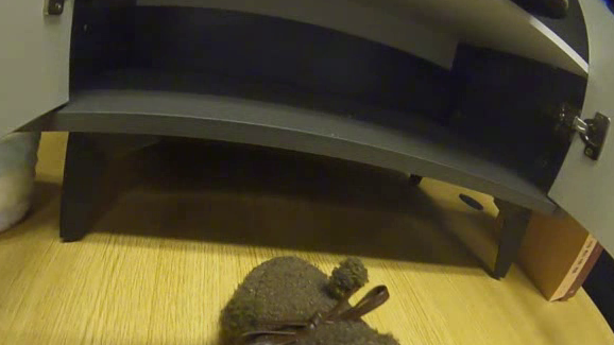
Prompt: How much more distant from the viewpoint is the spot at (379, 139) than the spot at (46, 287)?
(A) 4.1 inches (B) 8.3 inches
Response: (A) 4.1 inches

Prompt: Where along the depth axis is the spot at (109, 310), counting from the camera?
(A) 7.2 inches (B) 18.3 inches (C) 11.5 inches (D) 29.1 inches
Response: (A) 7.2 inches

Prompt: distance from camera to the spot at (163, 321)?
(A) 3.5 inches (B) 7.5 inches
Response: (B) 7.5 inches

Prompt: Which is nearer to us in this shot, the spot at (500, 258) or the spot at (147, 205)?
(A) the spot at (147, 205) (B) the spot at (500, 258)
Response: (A) the spot at (147, 205)

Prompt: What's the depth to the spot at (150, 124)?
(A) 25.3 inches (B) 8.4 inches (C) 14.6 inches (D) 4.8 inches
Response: (B) 8.4 inches

